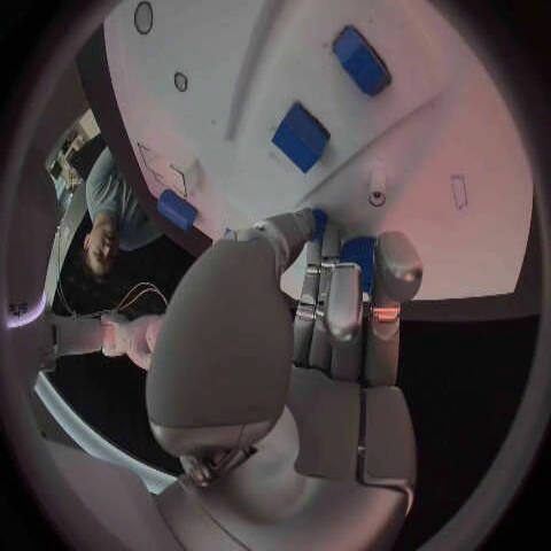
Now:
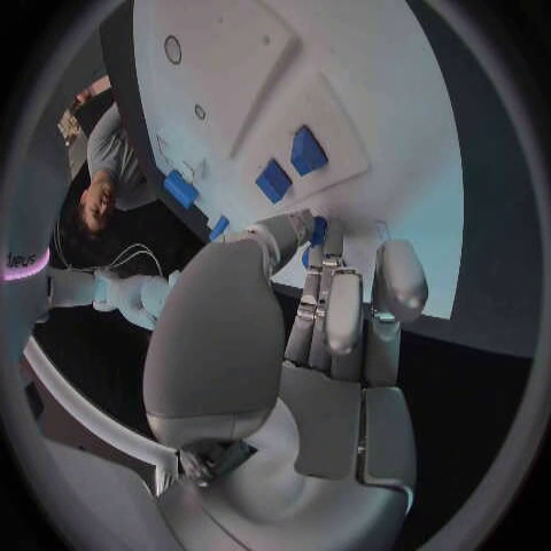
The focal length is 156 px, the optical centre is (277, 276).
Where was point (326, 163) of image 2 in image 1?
[388, 84]
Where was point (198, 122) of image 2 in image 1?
[180, 98]
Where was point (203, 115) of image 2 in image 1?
[185, 84]
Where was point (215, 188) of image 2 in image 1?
[214, 196]
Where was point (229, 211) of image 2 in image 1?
[234, 223]
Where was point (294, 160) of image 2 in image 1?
[350, 59]
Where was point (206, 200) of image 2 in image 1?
[206, 218]
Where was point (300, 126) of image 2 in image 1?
[340, 30]
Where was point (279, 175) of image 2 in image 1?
[309, 126]
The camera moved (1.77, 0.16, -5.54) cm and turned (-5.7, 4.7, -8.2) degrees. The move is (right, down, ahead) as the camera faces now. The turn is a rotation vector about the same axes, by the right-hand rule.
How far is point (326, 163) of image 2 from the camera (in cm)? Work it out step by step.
Same point in image 1: (388, 84)
Lens distortion: too large to triangulate
Depth: about 8.6 cm
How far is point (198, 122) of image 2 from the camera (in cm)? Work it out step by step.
Same point in image 1: (180, 98)
Lens distortion: too large to triangulate
Depth: about 10.8 cm
